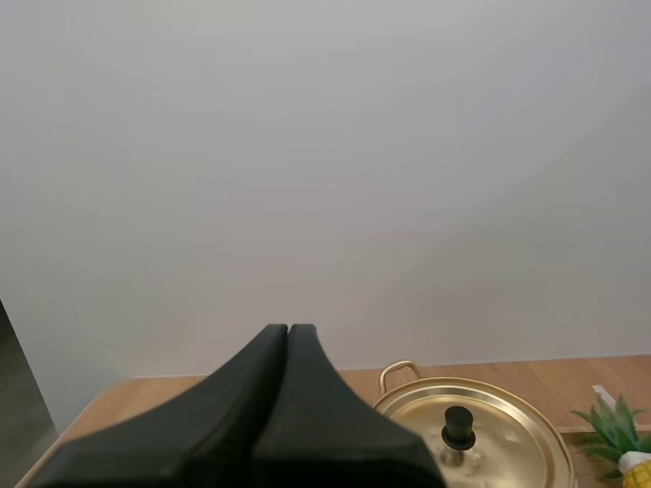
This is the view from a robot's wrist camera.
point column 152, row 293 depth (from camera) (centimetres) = 53.9
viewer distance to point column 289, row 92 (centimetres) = 45.2
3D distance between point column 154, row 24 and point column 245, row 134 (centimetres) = 15.1
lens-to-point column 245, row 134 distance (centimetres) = 46.8
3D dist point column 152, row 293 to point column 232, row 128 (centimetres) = 25.2
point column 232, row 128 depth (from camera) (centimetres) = 46.6
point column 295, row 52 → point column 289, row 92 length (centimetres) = 4.3
